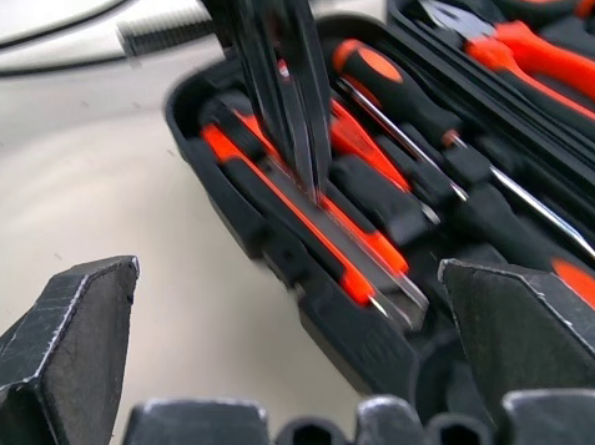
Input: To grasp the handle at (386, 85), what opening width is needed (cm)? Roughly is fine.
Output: 2
